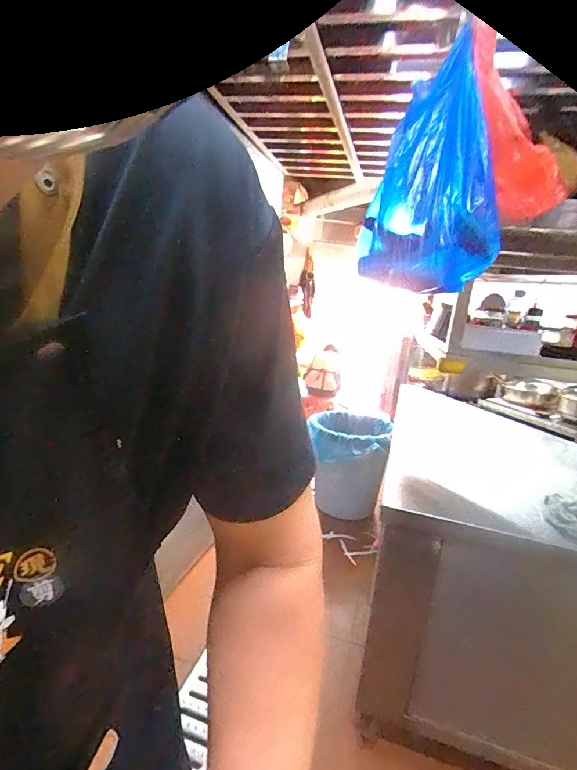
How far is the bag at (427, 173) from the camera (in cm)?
73.2
